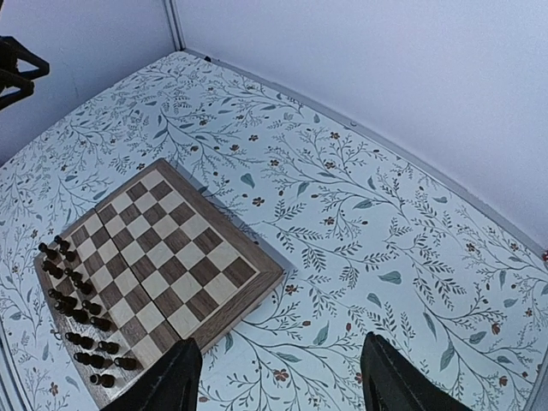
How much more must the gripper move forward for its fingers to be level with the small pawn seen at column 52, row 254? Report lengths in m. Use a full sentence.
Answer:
The small pawn seen at column 52, row 254 lies ahead of the gripper tips, along the gripper axis, by 0.22 m.
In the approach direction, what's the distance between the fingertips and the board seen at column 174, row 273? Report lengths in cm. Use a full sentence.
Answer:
Along where the gripper points, the separation between its tips and the board seen at column 174, row 273 is 21 cm.
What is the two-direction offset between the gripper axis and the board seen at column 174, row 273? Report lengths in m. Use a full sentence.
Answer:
In the gripper's own frame, pointing the fingers straight at the board seen at column 174, row 273 calls for a shift of 0.13 m to the left and 0.14 m down.
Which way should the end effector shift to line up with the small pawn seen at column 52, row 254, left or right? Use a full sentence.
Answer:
Horizontally, the small pawn seen at column 52, row 254 is offset from the gripper to the left.
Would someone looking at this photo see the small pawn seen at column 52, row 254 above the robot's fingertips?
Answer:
Yes.
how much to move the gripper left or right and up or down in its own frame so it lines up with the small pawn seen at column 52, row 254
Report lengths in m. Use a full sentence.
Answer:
The alignment correction needed for the small pawn seen at column 52, row 254 in the gripper's own frame is 0.34 m to the left and 0.13 m down.
